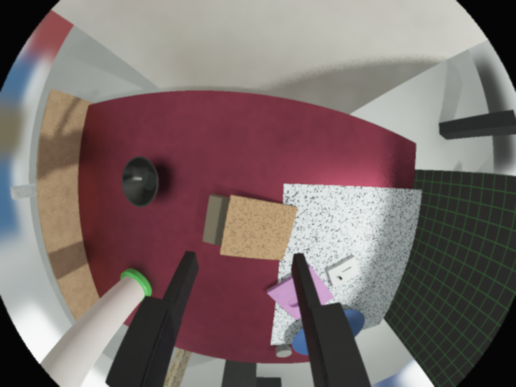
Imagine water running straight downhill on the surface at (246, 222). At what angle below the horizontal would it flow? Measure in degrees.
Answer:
~13 deg
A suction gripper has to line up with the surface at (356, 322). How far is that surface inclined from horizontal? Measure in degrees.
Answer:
~23 deg
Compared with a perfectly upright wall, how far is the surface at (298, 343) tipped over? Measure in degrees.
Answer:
~66 deg
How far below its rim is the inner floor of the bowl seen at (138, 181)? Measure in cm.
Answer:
~3.3 centimeters
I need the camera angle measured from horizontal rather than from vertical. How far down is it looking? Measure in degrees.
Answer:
~83 deg
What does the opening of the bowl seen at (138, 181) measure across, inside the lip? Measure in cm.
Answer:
~8.4 centimeters
